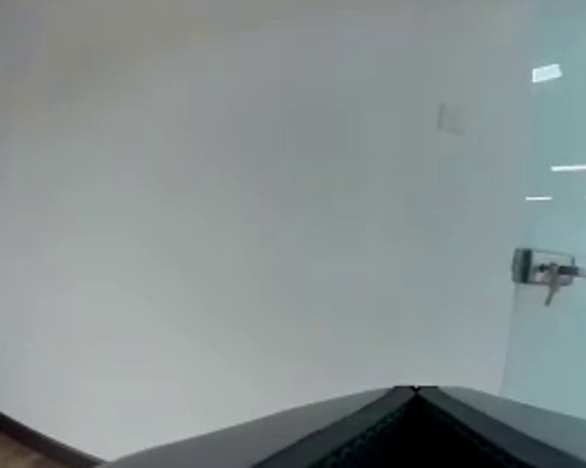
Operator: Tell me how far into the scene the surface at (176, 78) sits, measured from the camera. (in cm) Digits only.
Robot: 112.6
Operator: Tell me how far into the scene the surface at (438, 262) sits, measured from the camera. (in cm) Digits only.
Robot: 95.2
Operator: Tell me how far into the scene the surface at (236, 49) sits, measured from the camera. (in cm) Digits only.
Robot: 109.0
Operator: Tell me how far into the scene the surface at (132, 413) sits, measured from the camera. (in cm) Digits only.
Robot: 113.6
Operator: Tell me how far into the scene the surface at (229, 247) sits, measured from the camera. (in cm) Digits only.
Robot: 107.3
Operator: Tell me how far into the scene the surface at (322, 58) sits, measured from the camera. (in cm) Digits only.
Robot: 103.4
